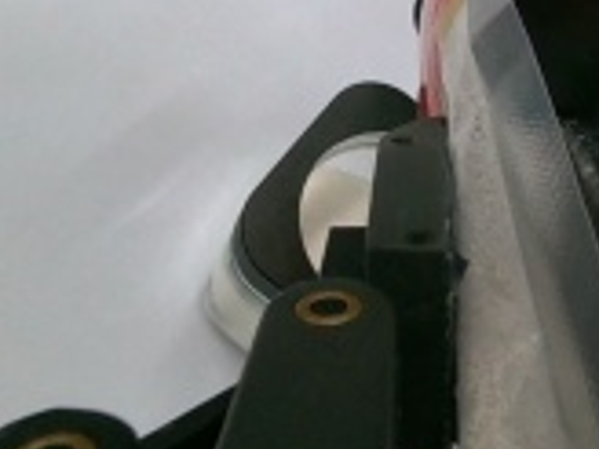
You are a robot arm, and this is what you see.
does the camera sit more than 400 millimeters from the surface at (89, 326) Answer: no
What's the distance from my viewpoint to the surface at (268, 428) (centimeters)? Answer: 6.3 centimeters
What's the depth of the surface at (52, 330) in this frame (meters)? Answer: 0.276 meters
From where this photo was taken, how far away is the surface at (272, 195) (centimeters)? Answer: 21.9 centimeters
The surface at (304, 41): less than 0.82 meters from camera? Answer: yes
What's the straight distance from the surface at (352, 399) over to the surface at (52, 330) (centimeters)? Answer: 22.8 centimeters
